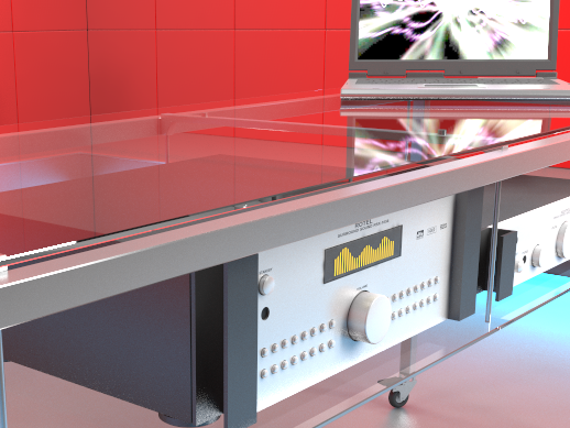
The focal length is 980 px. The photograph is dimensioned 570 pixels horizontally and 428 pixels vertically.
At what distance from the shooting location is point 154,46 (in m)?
4.90

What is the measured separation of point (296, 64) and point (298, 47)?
72mm

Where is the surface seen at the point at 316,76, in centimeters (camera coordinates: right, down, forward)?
(13, -60, 437)

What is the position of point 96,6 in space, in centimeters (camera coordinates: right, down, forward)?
(-98, -108, 510)

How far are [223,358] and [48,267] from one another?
0.73 ft

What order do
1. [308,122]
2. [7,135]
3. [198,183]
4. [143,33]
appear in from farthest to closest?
[143,33]
[308,122]
[7,135]
[198,183]

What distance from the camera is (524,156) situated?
1.07 meters

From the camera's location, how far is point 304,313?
0.85 metres

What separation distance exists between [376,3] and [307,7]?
2.67 m

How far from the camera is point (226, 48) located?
4639 mm

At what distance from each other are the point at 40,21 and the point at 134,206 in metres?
4.49

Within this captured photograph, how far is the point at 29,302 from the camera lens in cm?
54

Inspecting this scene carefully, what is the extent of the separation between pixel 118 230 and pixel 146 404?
26 centimetres

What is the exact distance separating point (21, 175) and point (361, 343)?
0.36 metres

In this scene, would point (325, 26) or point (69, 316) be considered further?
point (325, 26)

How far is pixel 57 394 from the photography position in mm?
876

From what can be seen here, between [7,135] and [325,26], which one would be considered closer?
[7,135]

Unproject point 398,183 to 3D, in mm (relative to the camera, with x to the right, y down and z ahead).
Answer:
(97, -26, 861)

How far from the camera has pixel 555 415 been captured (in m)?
2.09

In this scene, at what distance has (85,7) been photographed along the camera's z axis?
16.9ft

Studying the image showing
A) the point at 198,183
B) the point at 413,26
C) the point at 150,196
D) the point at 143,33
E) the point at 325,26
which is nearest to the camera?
the point at 150,196

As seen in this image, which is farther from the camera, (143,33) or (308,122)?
(143,33)

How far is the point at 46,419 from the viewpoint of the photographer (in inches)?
32.2
